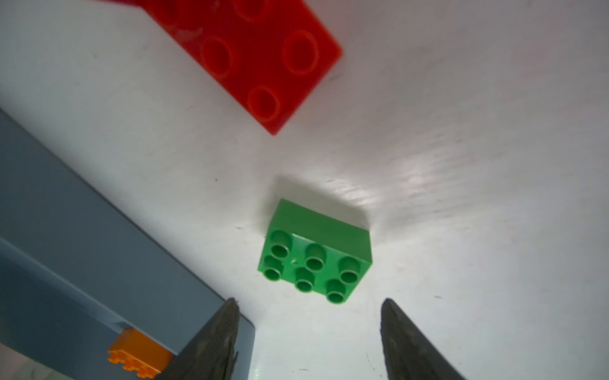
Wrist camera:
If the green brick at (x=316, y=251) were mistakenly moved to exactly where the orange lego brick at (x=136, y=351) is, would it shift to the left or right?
Left
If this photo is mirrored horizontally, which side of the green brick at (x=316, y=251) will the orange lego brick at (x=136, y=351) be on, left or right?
Right
